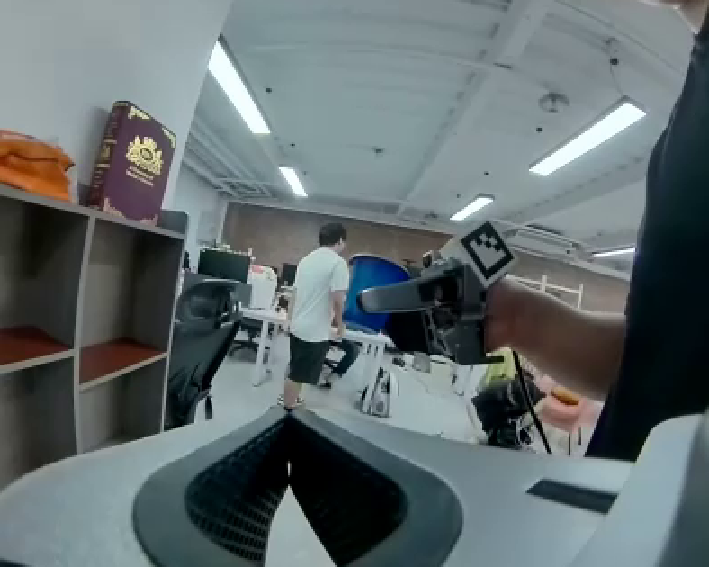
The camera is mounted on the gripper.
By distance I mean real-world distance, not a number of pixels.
Going straight from the point at [251, 243] to the point at [114, 384] covers 4.14 metres.
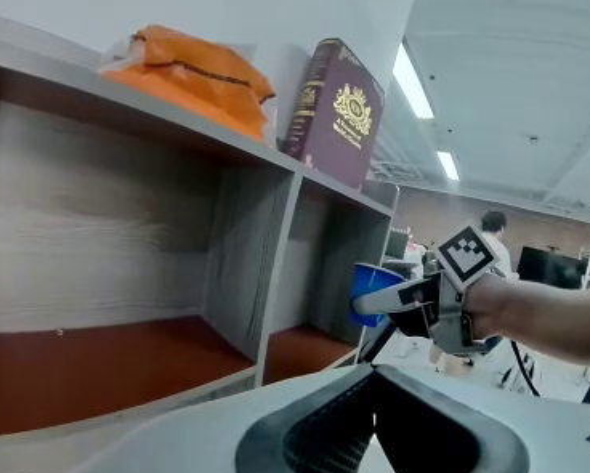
Going straight from the orange plastic packet at [186, 72] to the upright dark red book at [340, 116] covers 0.23 metres.
